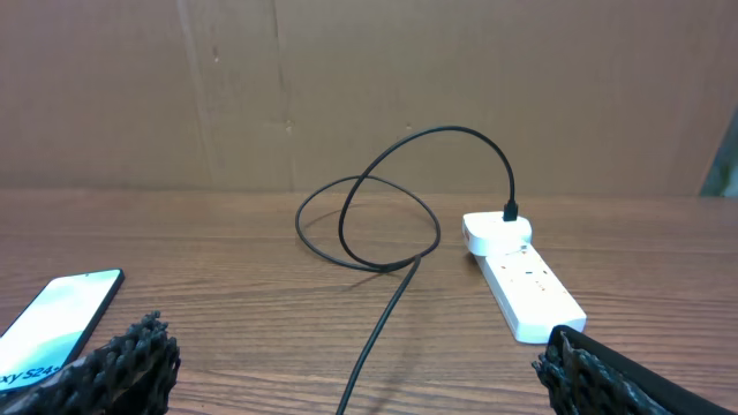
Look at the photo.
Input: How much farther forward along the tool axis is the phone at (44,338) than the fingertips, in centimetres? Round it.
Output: Around 18 cm forward.
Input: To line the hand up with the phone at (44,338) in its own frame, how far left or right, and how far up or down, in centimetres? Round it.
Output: The gripper should go 29 cm to the left and 18 cm down.
